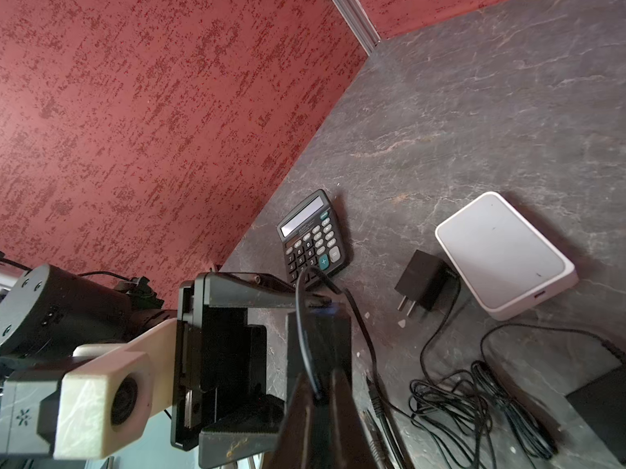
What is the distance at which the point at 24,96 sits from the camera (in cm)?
52.4

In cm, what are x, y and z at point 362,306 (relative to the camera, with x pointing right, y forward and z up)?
(6.3, 34.9, -8.5)

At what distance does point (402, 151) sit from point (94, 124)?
62.4 centimetres

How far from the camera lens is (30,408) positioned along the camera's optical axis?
4.39 inches

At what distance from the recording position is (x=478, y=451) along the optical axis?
209 mm

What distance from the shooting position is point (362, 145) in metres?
0.530

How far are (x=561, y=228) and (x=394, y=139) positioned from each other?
283 mm

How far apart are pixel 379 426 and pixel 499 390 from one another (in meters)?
0.117

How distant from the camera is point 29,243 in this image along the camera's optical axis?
23.75 inches

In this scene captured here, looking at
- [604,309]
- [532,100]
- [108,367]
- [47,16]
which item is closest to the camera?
[108,367]

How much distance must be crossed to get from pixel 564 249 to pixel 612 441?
0.428ft

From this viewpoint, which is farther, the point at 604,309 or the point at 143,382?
the point at 604,309

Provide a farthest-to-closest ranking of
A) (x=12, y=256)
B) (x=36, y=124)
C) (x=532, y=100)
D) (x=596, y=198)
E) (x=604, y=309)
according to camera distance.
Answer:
(x=12, y=256) → (x=36, y=124) → (x=532, y=100) → (x=596, y=198) → (x=604, y=309)

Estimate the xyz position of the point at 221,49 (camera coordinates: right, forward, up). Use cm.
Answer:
(-20.7, 62.6, 39.7)

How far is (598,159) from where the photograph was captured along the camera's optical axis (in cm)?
24.0

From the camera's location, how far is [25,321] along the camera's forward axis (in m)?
0.172

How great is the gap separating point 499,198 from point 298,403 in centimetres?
27.5

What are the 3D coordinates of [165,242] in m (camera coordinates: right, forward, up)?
(-0.380, 0.717, -0.019)

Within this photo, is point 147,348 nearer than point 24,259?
Yes

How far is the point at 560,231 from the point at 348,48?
704 millimetres

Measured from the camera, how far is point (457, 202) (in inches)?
12.65

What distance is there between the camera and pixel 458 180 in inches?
13.15

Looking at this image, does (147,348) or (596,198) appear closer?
(147,348)
